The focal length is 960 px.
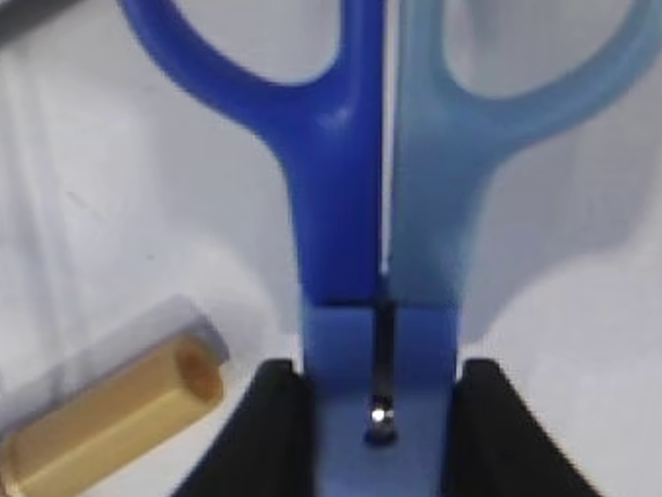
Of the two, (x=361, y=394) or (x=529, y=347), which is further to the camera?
(x=529, y=347)

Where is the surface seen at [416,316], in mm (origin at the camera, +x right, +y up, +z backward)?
(9, -7, -107)

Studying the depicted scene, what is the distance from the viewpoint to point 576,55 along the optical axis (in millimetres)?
116

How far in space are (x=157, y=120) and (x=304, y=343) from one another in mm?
38

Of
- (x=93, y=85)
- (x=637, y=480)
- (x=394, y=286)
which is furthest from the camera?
(x=637, y=480)

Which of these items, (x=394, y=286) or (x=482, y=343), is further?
(x=482, y=343)

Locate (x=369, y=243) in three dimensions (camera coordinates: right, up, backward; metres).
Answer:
(0.004, 0.001, -0.102)

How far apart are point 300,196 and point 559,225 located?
0.044 metres

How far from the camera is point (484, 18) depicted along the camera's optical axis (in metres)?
0.115

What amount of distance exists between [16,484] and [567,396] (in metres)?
0.081

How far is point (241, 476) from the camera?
3.59 inches

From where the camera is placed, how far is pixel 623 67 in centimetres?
9.5

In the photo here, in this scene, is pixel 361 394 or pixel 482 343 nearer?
pixel 361 394

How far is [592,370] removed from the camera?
0.453 ft

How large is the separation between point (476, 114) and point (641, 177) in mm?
39

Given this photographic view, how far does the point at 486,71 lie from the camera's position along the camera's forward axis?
0.389 feet

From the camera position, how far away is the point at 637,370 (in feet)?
0.450

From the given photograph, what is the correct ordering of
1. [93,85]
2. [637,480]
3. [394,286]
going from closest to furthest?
[394,286] → [93,85] → [637,480]

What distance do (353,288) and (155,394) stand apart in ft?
0.142

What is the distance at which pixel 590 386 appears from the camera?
13.9cm

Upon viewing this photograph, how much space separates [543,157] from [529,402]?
0.129 ft

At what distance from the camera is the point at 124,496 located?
0.525 feet

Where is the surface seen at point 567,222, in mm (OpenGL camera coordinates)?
(32, 4, -127)
